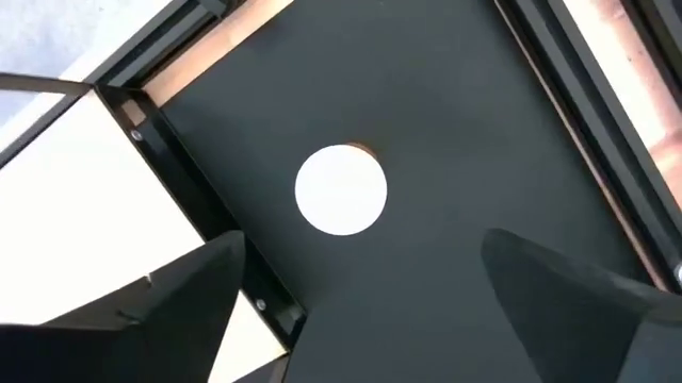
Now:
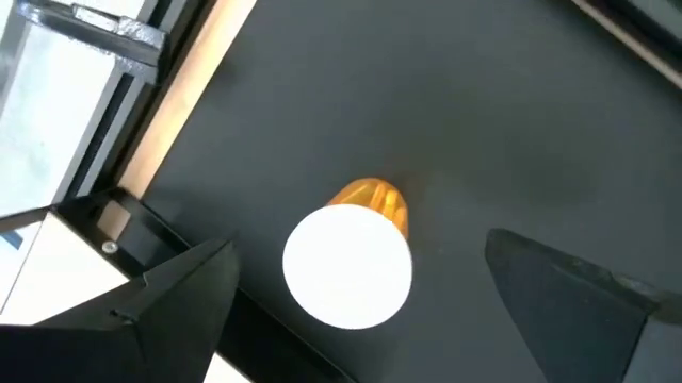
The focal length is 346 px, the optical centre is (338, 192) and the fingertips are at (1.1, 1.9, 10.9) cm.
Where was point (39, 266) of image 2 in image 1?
[66, 134]
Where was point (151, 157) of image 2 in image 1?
[182, 76]
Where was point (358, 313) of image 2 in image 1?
[344, 219]
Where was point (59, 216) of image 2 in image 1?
[99, 95]
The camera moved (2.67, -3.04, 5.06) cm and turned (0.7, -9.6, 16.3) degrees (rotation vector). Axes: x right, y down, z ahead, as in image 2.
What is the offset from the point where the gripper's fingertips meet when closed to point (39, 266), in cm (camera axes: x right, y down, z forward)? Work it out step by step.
In image 1: (66, 134)
Lens distortion: small
With the camera's turn undone = (66, 134) rotated by (-0.7, 9.6, -16.3) degrees = (145, 207)
Parallax in x = 145 - 39 = 106 px
Pixels from centre = 145 - 338 = -193 px
Depth = (focal length · move right - pixels from centre · move ahead) / parallax = (346 · 2.67 - (-193) · 5.06) / 106 = (923.82 - (-976.58)) / 106 = 1900.4 / 106 = 17.9 cm
Right of the camera = (x - centre x) · depth / focal length = (39 - 338) · 17.9 / 346 = -15.5 cm
Down from the camera = (y - centre y) · depth / focal length = (266 - 192) · 17.9 / 346 = 3.8 cm
Offset = (right, down, depth) - fingertips = (-15.5, 3.8, 17.9) - (1.1, 1.9, 10.9) = (-16.6, 1.9, 7.0) cm
If I closed now, would that point be between the fingertips? no
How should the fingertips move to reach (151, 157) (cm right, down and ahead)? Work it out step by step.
In image 1: (182, 76)
Lens distortion: small
With the camera's turn undone = (182, 76) rotated by (-0.7, 9.6, -16.3) degrees = (224, 125)
Parallax in x = 224 - 151 = 73 px
Pixels from centre = 224 - 338 = -114 px
Depth = (focal length · move right - pixels from centre · move ahead) / parallax = (346 · 2.67 - (-114) · 5.06) / 73 = (923.82 - (-576.84)) / 73 = 1500.66 / 73 = 20.6 cm
Right of the camera = (x - centre x) · depth / focal length = (151 - 338) · 20.6 / 346 = -11.1 cm
Down from the camera = (y - centre y) · depth / focal length = (157 - 192) · 20.6 / 346 = -2.1 cm
Offset = (right, down, depth) - fingertips = (-11.1, -2.1, 20.6) - (1.1, 1.9, 10.9) = (-12.2, -4.0, 9.7) cm
If I closed now, would that point be between the fingertips? no
